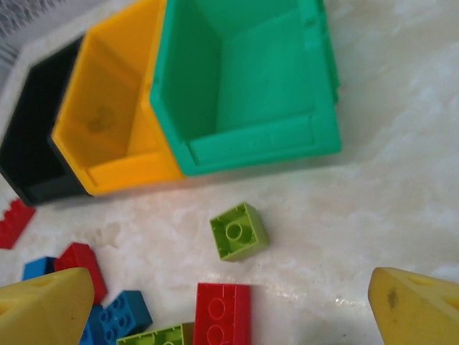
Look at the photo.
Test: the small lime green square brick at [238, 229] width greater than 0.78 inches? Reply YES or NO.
YES.
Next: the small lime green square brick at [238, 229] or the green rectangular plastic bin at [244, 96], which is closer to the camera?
The small lime green square brick.
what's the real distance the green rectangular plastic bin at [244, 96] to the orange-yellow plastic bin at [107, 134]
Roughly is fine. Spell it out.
Six inches.
